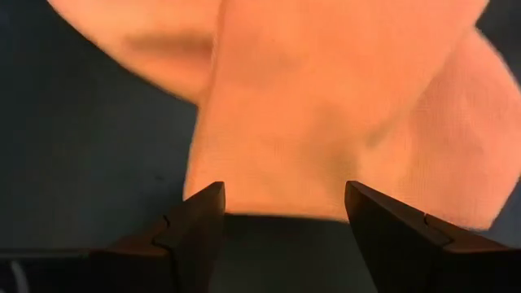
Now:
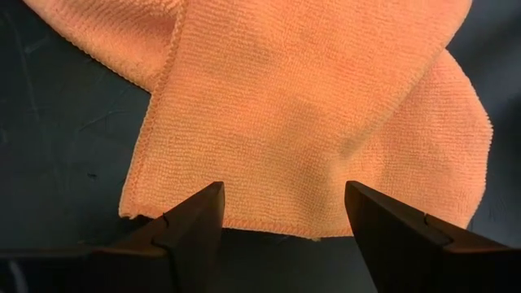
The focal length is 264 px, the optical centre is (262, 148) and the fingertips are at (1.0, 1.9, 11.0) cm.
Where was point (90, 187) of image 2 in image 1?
[157, 188]
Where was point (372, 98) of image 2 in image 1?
[392, 92]
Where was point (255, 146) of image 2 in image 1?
[288, 144]
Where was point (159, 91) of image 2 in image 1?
[206, 104]
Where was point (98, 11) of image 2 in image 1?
[151, 47]
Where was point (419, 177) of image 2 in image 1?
[450, 161]
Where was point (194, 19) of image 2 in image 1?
[228, 38]
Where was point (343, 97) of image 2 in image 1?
[364, 94]
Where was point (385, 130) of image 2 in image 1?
[412, 118]
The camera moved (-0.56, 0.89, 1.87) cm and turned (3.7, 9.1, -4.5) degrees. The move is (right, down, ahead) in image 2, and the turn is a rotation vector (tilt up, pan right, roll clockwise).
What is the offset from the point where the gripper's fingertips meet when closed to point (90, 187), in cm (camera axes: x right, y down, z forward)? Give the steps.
In image 1: (157, 188)
Lens distortion: small
Corrected for the turn = (157, 188) rotated by (-3.7, -9.1, 4.5) degrees = (99, 199)
Disparity in y = 199 - 187 = 12 px
Pixels from centre = 199 - 148 = 51 px
Depth = (focal length * move down - pixels from centre * move ahead) / disparity = (264 * 0.89 - 51 * 1.87) / 12 = (234.96 - 95.37) / 12 = 139.59 / 12 = 11.6 cm
Right of the camera = (x - centre x) * depth / focal length = (90 - 262) * 11.6 / 264 = -7.6 cm
Down from the camera = (y - centre y) * depth / focal length = (187 - 148) * 11.6 / 264 = 1.7 cm
From the fingertips = (right, down, depth) - fingertips = (-7.6, 1.7, 11.6) - (1.0, 1.9, 11.0) = (-8.6, -0.2, 0.6) cm
Between the fingers? no
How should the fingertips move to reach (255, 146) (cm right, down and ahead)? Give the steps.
In image 1: (288, 144)
Lens distortion: small
Corrected for the turn = (288, 144) rotated by (-3.7, -9.1, 4.5) degrees = (246, 161)
Disparity in y = 161 - 146 = 15 px
Pixels from centre = 161 - 148 = 13 px
Depth = (focal length * move down - pixels from centre * move ahead) / disparity = (264 * 0.89 - 13 * 1.87) / 15 = (234.96 - 24.31) / 15 = 210.65 / 15 = 14.0 cm
Right of the camera = (x - centre x) * depth / focal length = (255 - 262) * 14.0 / 264 = -0.4 cm
Down from the camera = (y - centre y) * depth / focal length = (146 - 148) * 14.0 / 264 = -0.1 cm
From the fingertips = (right, down, depth) - fingertips = (-0.4, -0.1, 14.0) - (1.0, 1.9, 11.0) = (-1.4, -2.0, 3.0) cm
Between the fingers? no
